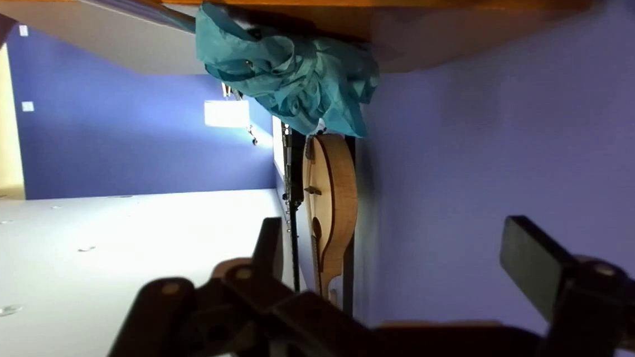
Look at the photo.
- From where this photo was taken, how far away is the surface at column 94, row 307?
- 203.5 cm
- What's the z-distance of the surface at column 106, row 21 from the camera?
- 28.3 cm
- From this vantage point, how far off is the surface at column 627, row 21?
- 29.7 cm
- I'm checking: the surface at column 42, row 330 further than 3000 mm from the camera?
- no
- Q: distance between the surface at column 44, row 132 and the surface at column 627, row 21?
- 525.7 cm
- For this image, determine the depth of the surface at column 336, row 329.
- 8.4 cm
